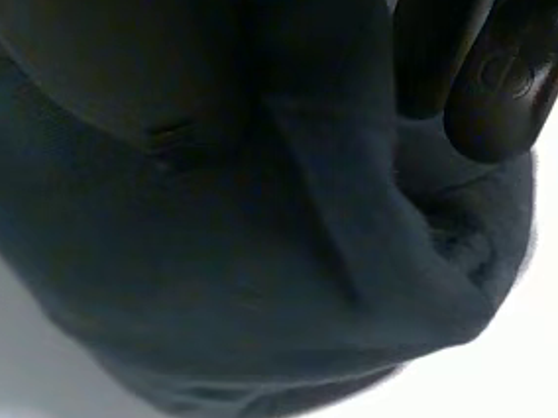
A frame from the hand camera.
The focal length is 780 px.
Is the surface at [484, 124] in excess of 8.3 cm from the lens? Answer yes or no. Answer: yes
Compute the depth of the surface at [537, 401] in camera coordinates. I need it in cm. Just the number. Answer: 35.6
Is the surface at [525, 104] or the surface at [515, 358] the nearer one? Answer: surface at [525, 104]
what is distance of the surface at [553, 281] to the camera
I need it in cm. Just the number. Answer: 43.6
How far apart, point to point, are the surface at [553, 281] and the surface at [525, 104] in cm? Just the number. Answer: 34.1
